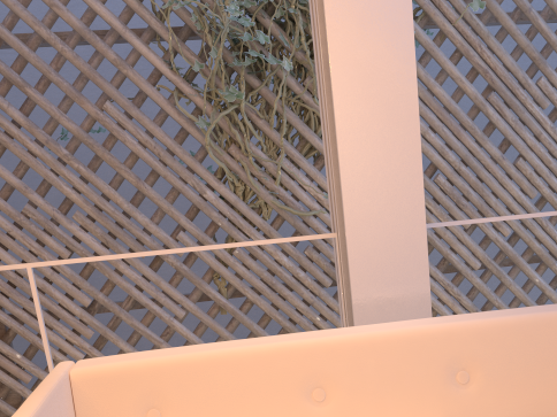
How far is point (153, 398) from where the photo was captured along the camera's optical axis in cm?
140

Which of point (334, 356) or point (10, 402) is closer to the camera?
point (334, 356)

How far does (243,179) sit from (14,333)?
0.89 metres

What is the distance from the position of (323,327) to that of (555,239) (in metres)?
0.92

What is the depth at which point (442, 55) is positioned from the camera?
3532 mm

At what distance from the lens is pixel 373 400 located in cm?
142

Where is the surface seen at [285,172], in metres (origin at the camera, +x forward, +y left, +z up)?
(3.44, -0.03, 0.10)

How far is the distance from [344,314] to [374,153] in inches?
11.7

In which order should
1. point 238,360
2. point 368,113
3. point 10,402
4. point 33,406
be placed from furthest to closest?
point 10,402, point 368,113, point 238,360, point 33,406

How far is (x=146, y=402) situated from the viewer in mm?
1400

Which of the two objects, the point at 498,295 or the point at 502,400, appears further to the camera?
the point at 498,295

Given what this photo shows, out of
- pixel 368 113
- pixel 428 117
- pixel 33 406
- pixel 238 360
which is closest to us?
pixel 33 406

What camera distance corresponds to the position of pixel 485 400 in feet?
4.68

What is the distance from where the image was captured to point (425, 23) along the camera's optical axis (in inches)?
141

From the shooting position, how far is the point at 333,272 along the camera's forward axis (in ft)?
11.3

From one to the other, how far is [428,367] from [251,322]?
1.96m

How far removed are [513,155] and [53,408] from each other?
401cm

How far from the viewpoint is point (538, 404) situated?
1.43 meters

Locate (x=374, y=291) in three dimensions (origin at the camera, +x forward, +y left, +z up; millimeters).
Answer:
(1825, -173, -140)

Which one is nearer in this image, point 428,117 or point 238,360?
point 238,360

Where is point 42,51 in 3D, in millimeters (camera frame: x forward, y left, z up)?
(4738, 985, 590)

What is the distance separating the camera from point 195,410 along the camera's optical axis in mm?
1397

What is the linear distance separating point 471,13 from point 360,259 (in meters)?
1.92
